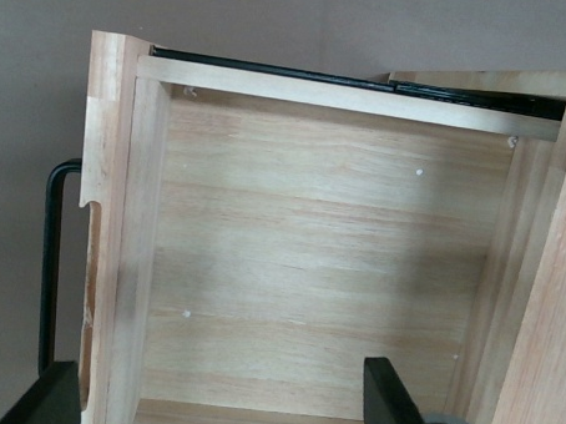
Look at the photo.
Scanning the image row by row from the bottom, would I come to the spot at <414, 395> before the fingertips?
yes
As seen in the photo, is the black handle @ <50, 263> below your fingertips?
no
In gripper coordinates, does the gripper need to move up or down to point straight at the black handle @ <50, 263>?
down
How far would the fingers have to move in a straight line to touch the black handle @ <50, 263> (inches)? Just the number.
7.7
